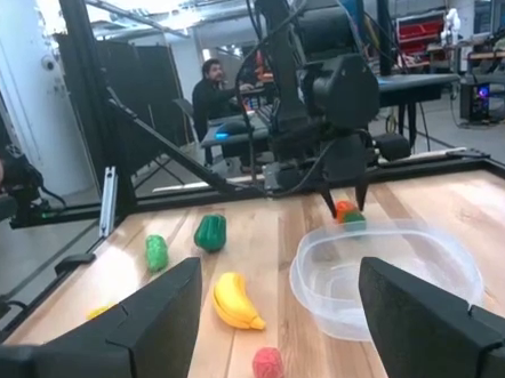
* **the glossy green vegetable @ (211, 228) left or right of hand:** left
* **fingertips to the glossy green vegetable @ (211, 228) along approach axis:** 41 cm
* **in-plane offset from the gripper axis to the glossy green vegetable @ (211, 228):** left by 6 cm, then down by 17 cm
